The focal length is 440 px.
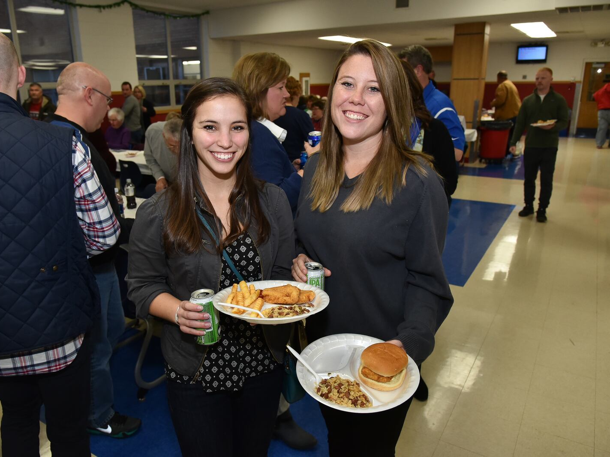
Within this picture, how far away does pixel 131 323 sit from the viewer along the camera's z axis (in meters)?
3.35

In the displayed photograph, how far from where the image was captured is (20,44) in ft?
27.8

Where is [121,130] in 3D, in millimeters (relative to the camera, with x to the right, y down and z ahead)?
(-2833, -1508, 6657)

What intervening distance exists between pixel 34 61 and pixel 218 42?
16.7 feet

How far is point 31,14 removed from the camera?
8.55 meters

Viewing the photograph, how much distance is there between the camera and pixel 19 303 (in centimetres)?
142

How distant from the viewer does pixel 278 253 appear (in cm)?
153

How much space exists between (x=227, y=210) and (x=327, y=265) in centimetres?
39

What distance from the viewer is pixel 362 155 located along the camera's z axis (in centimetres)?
147

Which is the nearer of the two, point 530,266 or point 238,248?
point 238,248

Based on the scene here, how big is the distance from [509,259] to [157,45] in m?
10.5

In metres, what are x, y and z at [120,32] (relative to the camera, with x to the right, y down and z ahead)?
(-4.18, -4.43, 9.75)

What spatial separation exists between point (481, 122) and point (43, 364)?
1031 cm

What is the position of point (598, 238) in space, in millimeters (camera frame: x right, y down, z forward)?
(3446, 116, 5244)

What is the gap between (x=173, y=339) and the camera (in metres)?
1.41

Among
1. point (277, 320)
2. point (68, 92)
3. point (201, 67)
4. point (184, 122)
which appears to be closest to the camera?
point (277, 320)

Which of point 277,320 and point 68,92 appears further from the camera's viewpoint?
point 68,92

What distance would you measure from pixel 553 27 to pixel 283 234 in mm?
12902

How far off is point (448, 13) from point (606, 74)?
31.8 feet

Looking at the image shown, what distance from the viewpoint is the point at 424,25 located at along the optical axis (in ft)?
33.1

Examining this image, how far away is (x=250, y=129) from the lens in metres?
1.47

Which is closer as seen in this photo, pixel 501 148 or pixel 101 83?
pixel 101 83

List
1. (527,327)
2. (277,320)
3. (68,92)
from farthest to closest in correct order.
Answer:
(527,327) > (68,92) > (277,320)
